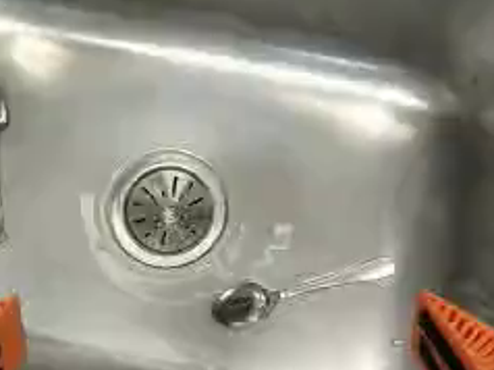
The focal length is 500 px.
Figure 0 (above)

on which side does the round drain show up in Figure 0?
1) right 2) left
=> 2)
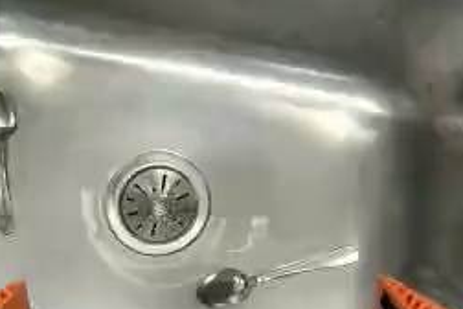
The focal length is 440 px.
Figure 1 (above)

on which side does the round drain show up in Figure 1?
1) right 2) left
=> 2)
